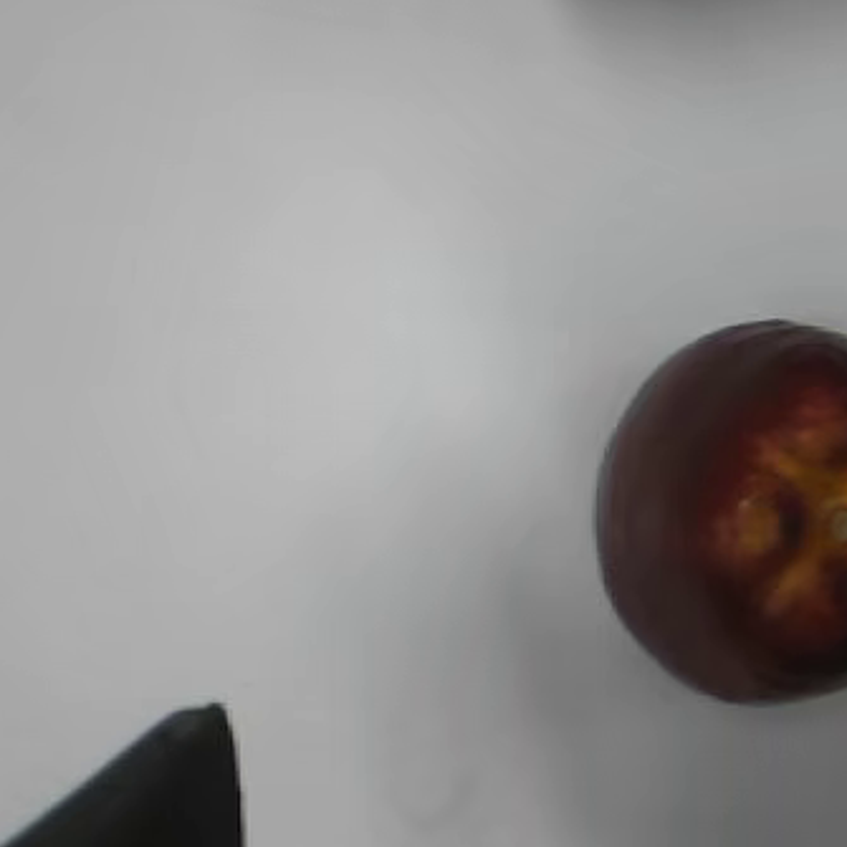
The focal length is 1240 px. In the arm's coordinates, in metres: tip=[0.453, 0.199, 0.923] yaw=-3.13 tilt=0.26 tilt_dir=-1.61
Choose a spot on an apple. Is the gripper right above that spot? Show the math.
Apple: pixel (790, 511)
Where the gripper would land: (540, 535)
Error right in the picture ≈ 0.041 m
Error up in the picture ≈ 0.016 m
Picture right, in the arm's axes = (cos(yaw), sin(yaw)) = (cos(-3.13), sin(-3.13)) = (-1.000, -0.012)
Picture up, in the arm's axes = (-sin(yaw), cos(yaw)) = (0.012, -1.000)
Move = error right × picture right + error up × picture up = 0.041 × (-1.000, -0.012) + 0.016 × (0.012, -1.000) = (-0.041, -0.016) m
New position = tip + move = (0.453, 0.199) + (-0.041, -0.016) = (0.412, 0.183) m
Distance to move = √((-0.041)² + (-0.016)²) = 0.044 m
Lined up (within 0.02 m)? 0.044 ≥ 0.02, so no
